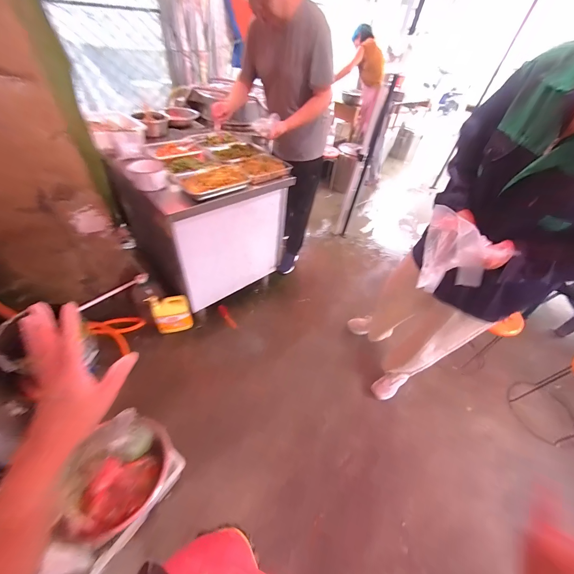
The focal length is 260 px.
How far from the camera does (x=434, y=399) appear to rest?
142.7 centimetres

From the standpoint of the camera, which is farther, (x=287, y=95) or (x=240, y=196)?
(x=287, y=95)

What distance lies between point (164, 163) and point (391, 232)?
223.3cm

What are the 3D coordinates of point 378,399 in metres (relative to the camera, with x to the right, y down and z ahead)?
(0.507, 0.622, 1.463)

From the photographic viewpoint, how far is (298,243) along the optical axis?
82.51 inches

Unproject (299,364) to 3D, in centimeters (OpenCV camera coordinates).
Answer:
(7.8, 46.9, 161.1)

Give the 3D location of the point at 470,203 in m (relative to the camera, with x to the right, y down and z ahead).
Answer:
(0.529, -0.239, 0.763)

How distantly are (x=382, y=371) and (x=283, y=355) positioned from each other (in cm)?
58.5

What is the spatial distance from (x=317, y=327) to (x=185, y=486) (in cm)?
101.6

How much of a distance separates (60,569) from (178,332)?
39.49 inches

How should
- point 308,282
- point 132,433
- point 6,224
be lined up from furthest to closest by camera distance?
point 308,282 > point 6,224 > point 132,433

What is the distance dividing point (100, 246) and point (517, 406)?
2709 millimetres

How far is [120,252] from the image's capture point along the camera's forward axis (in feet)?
5.364

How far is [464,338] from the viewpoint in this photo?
1.036m

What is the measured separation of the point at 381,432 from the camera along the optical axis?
4.494ft

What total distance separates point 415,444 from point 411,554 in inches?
16.75

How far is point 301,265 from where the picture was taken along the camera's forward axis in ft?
7.062

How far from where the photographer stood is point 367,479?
1.233m

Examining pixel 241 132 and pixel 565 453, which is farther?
pixel 241 132

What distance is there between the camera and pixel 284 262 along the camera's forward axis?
6.653 feet

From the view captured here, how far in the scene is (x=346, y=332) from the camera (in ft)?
5.451

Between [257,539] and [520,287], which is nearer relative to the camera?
[520,287]

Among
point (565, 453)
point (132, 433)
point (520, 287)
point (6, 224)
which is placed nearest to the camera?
point (520, 287)
